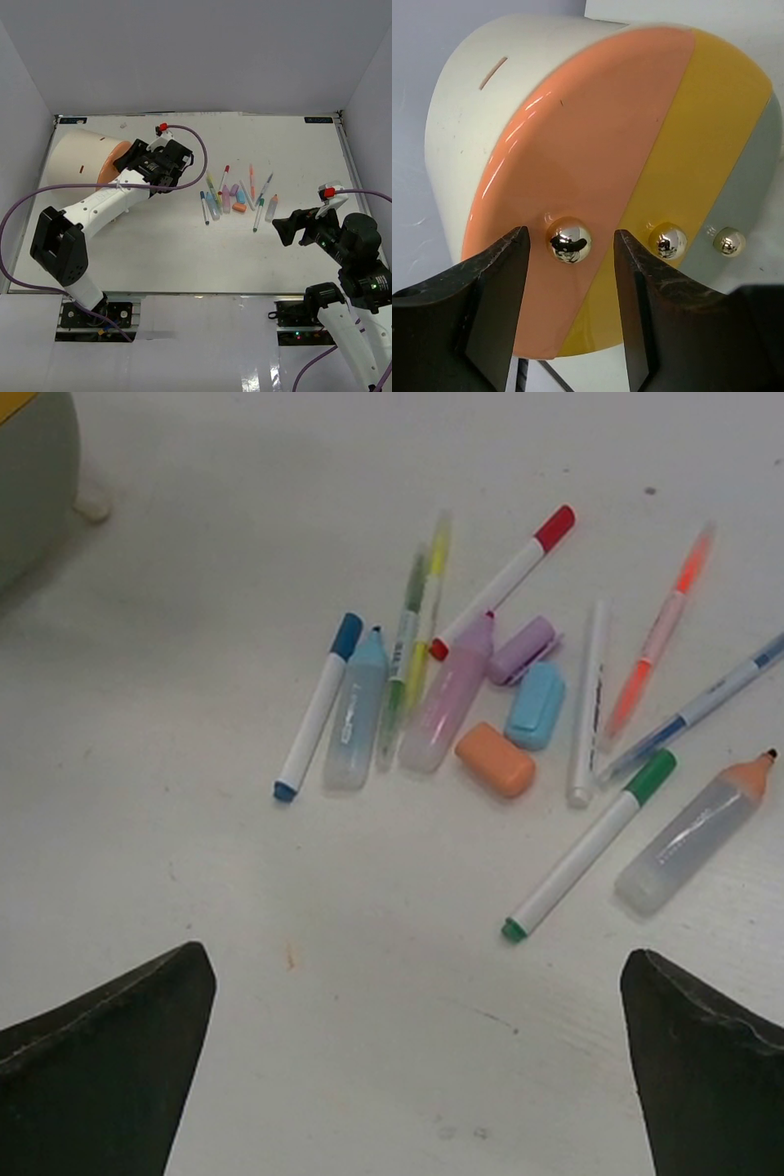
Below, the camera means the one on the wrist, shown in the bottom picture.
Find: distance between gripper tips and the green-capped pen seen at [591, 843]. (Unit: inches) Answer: 9.6 in
